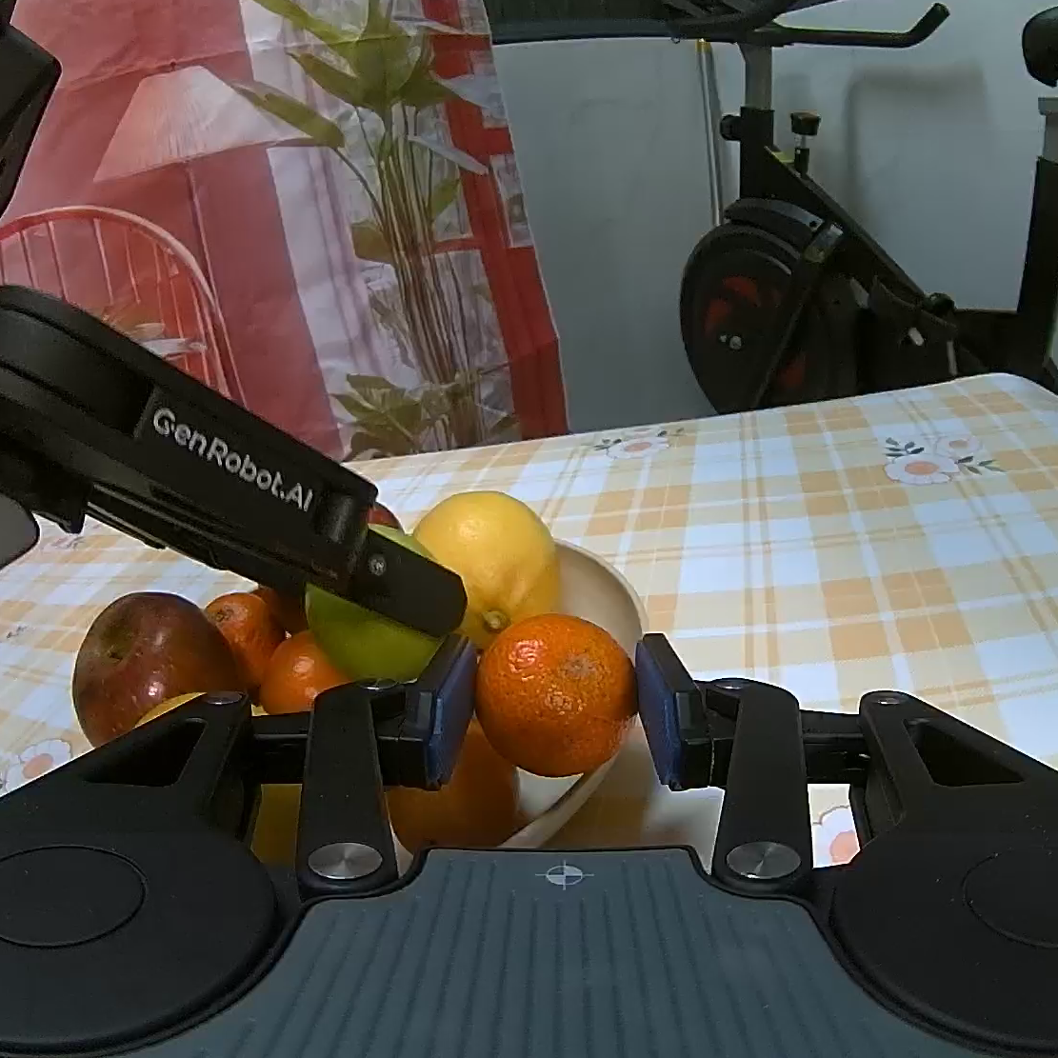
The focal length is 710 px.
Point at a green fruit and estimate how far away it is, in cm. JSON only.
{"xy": [363, 643], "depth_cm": 19.0}
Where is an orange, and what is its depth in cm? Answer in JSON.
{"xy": [553, 677], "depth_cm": 12.9}
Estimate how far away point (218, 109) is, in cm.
70.0
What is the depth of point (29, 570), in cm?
44.6
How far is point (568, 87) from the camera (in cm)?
135.2
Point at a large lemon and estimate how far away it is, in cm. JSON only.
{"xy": [490, 540], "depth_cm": 23.5}
